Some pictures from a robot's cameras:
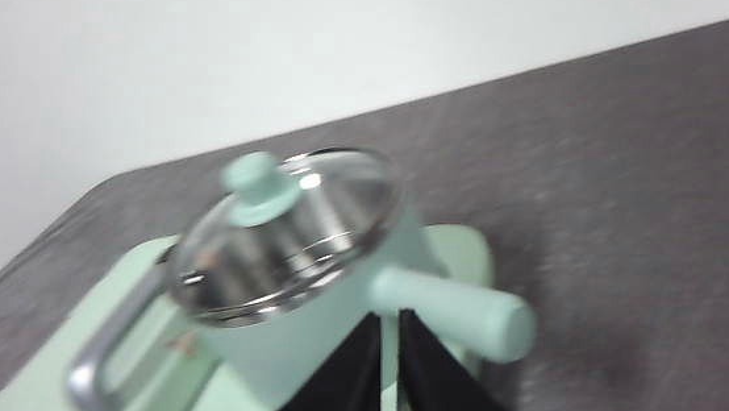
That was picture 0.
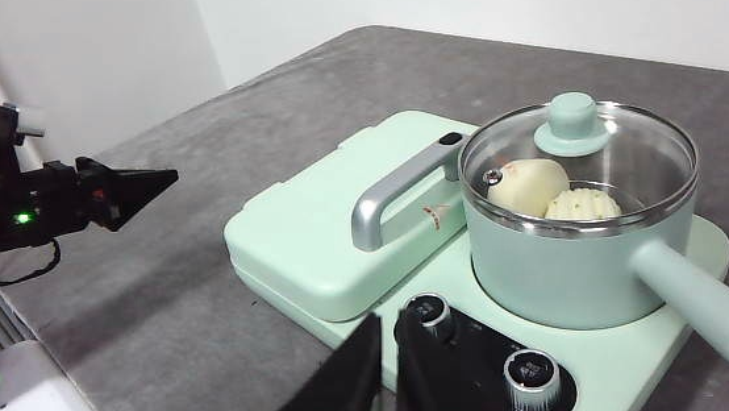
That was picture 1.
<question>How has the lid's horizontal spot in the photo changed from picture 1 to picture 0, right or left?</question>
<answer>Left</answer>
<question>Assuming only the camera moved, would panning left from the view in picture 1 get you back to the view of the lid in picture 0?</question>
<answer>No</answer>
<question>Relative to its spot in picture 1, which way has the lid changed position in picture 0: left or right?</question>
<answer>Left</answer>
